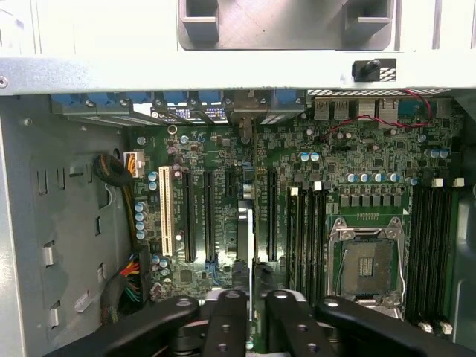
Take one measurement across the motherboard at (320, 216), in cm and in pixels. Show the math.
Real span ≈ 31.6 cm
Endpoints: (135, 216), (454, 216)
Apparent span = 454 - 135 = 319 px
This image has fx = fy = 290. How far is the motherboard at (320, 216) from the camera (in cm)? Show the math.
Depth = focal length * real span / apparent span = 290 * 31.6 / 319 = 28.7 cm
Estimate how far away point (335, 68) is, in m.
0.129
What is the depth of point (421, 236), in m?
0.291
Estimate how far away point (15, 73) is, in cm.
12.8
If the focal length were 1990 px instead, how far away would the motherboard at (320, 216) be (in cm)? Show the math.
Depth = focal length * real span / apparent span = 1990 * 31.6 / 319 = 197.1 cm
